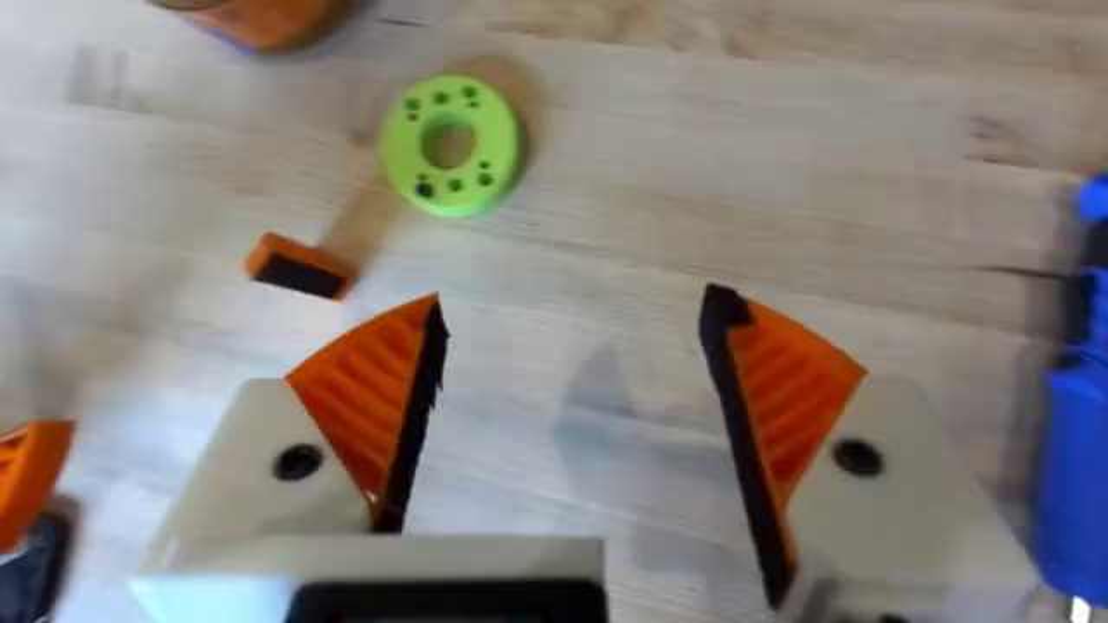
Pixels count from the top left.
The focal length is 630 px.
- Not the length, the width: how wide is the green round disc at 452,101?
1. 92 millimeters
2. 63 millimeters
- 1
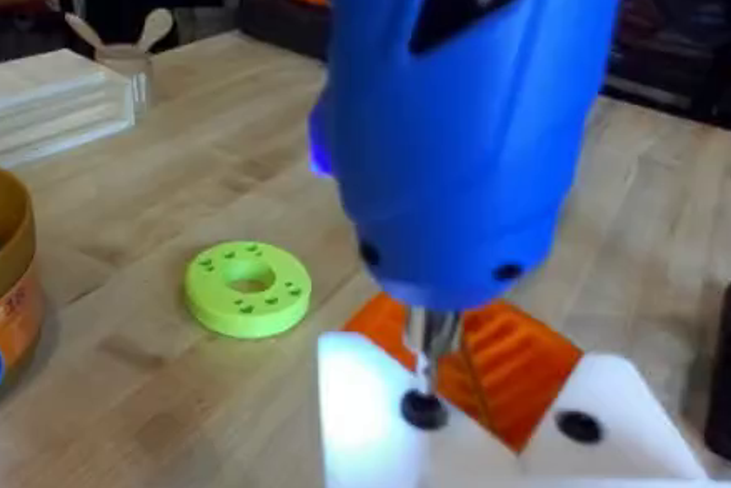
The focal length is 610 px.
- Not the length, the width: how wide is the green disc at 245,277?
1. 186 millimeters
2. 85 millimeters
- 2
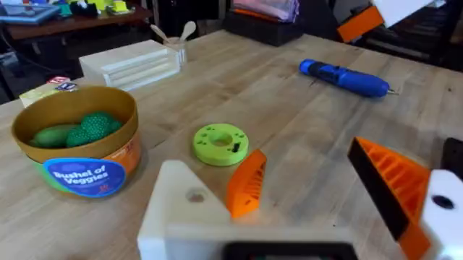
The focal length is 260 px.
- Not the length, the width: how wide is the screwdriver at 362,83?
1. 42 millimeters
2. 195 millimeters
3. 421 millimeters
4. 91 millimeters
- 1
